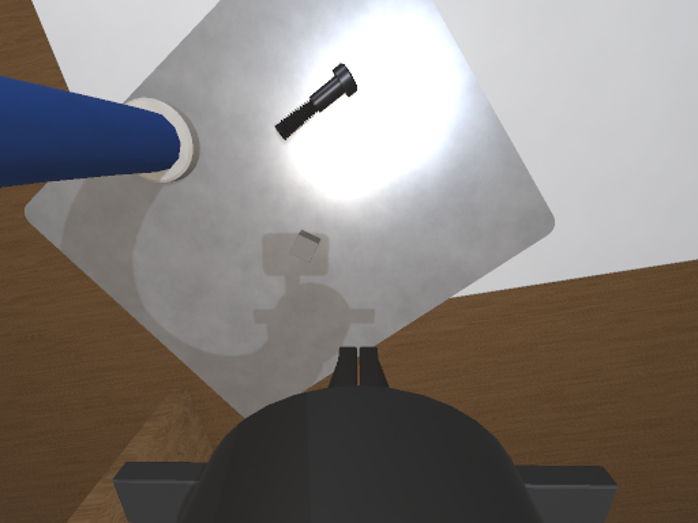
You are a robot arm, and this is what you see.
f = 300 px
In the end effector's frame, the bolt's up/down displacement from the approach line is 0.144 metres up.
I can touch point 620,204 with my fingertips by moving 0.327 metres to the right, 0.032 metres up and 0.270 metres forward.
Aligning the fingers with point 81,221, as seen in the wrist camera, takes a vertical move of 0.010 metres up.
The lateral move that lines the hand up with point 623,256 is 0.349 metres to the right.
